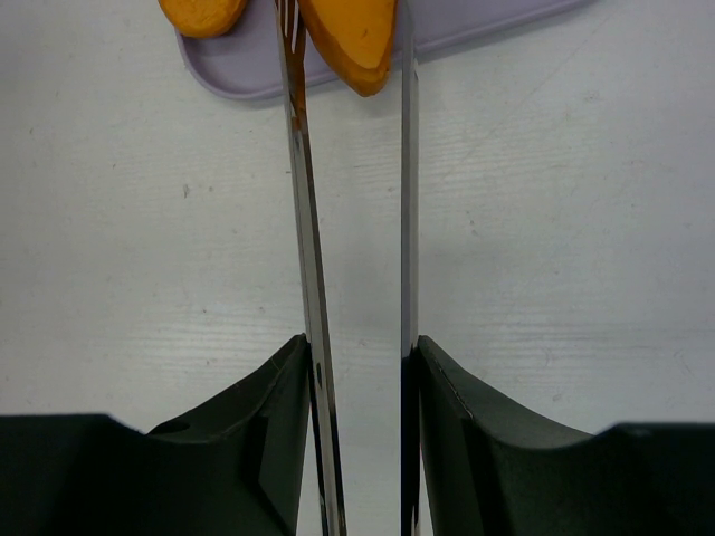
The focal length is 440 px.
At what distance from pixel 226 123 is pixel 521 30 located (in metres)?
0.156

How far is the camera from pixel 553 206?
21.6cm

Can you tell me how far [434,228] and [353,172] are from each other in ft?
0.166

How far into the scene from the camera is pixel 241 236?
0.241m

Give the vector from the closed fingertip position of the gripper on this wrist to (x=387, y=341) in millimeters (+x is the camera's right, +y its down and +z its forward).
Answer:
(12, 18, 87)

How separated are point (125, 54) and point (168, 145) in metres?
0.055

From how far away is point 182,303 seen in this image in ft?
0.824

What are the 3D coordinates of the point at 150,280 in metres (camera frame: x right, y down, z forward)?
(-0.125, 0.003, 0.252)

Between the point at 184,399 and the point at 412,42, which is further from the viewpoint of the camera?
the point at 184,399

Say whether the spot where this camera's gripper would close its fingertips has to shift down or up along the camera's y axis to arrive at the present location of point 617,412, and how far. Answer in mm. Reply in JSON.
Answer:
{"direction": "down", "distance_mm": 53}

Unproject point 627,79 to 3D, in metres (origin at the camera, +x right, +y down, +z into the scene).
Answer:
(0.123, -0.092, 0.205)

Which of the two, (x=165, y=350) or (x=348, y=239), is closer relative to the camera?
(x=348, y=239)

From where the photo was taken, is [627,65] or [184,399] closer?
[627,65]

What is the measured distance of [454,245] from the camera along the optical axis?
22.5 centimetres

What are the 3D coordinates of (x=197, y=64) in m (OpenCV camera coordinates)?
(-0.089, -0.111, 0.229)

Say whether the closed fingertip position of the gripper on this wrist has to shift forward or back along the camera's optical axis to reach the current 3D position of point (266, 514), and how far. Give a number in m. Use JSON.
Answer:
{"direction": "back", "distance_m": 0.093}

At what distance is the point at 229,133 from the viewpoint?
0.772 feet

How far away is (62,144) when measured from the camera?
25.0cm

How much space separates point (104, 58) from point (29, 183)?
8.7 cm

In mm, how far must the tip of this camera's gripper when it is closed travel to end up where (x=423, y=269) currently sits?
88

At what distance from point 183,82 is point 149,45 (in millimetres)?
28

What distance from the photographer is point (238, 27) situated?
8.88 inches

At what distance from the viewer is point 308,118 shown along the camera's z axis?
0.749 ft

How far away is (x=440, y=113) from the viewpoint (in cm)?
21.9

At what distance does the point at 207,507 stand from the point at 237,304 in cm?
21.6
